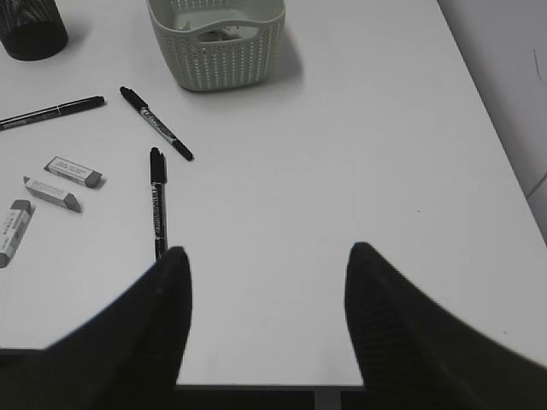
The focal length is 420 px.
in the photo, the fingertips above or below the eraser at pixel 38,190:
Below.
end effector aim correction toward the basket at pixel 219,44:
48 mm left, 27 mm up.
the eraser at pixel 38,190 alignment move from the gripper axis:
215 mm left, 94 mm down.
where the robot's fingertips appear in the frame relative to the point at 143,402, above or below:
Above.
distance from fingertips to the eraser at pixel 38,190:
359 mm.
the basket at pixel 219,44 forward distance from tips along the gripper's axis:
376 mm.
